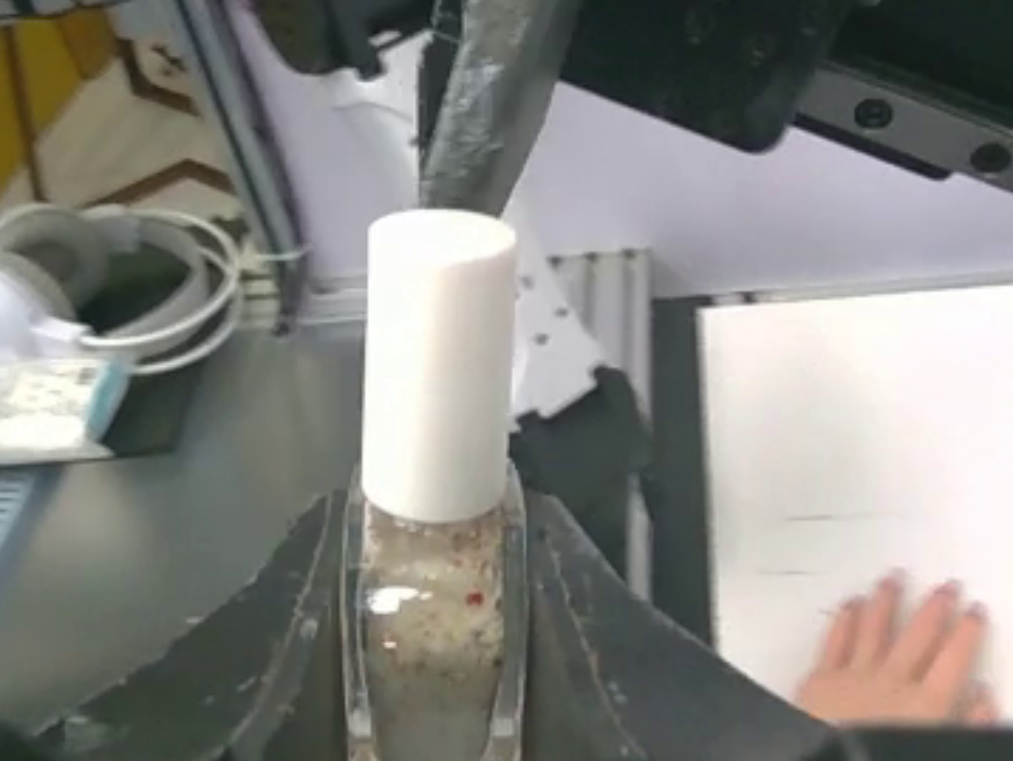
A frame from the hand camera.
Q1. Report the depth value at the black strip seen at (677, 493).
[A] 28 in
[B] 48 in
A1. A

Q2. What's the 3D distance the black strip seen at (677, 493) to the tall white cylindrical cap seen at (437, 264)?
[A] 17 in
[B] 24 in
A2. B

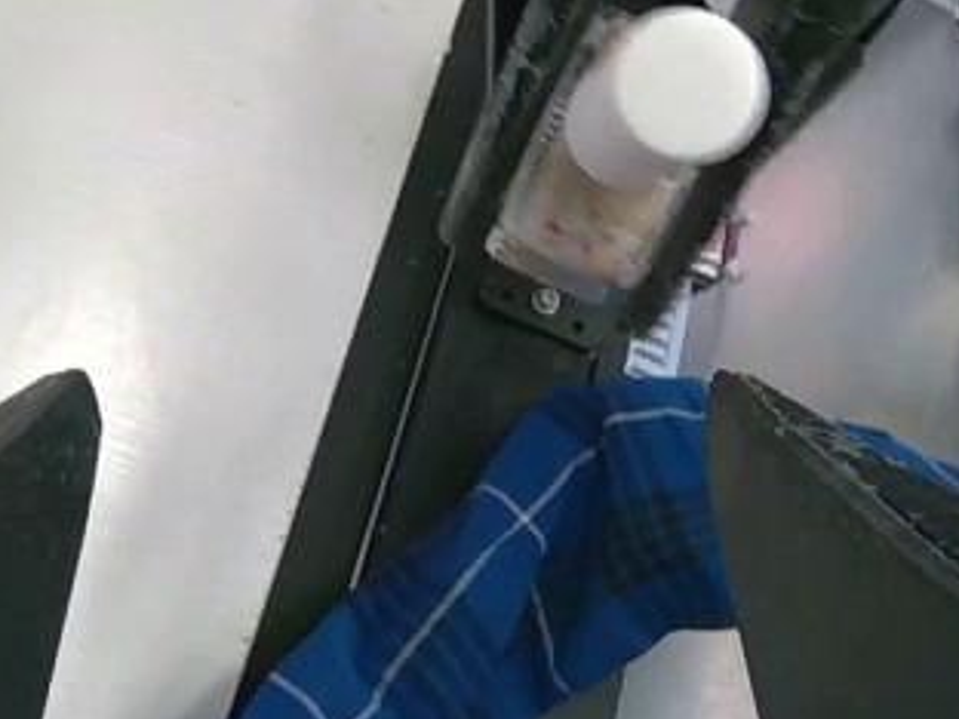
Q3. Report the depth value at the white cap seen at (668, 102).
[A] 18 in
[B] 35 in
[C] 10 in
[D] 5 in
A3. D

